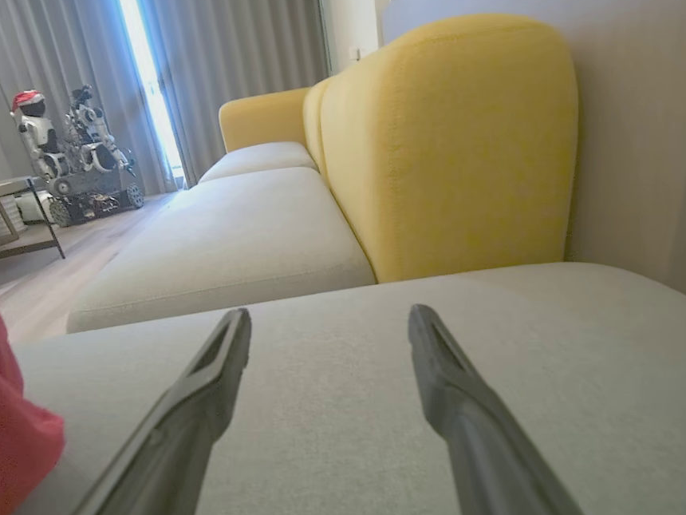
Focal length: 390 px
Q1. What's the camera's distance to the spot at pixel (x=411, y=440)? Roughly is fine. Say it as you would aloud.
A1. Ten inches

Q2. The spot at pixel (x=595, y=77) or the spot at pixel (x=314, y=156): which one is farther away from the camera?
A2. The spot at pixel (x=314, y=156)

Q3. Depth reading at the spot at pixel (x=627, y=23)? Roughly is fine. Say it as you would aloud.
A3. Twenty inches

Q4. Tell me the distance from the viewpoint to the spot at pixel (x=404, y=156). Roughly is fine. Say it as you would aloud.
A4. Twenty-three inches

